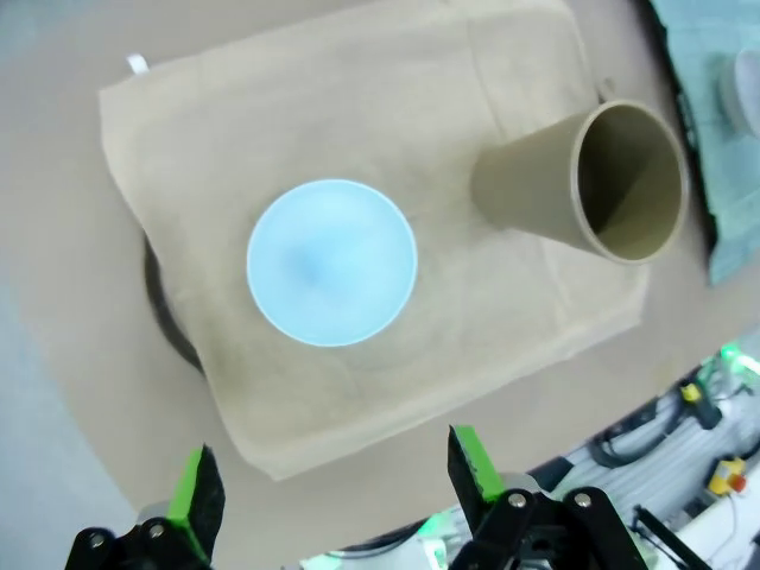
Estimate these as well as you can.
Measured from the camera, the tumbler is 0.267 m away.
The distance from the tumbler seen at (594,183) to the blue bowl seen at (331,263) is 0.197 m.
In this image, the depth of the blue bowl is roughly 0.309 m.
The real width of the blue bowl is roughly 0.116 m.
